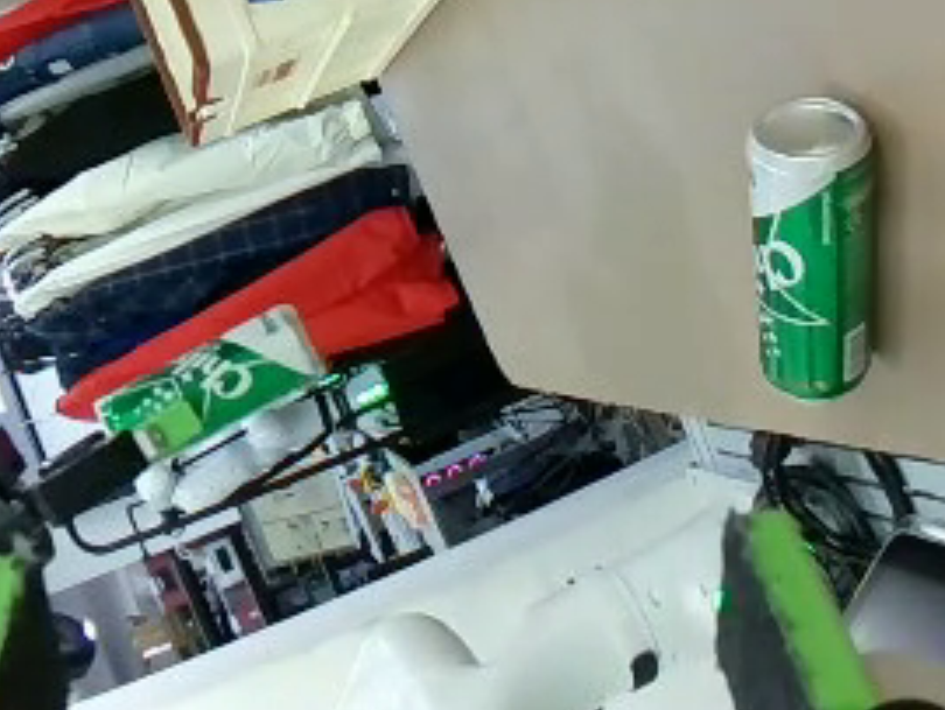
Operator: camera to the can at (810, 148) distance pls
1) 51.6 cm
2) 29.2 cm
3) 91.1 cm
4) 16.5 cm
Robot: 1) 51.6 cm
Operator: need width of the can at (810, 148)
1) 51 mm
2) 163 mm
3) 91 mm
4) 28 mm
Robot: 1) 51 mm
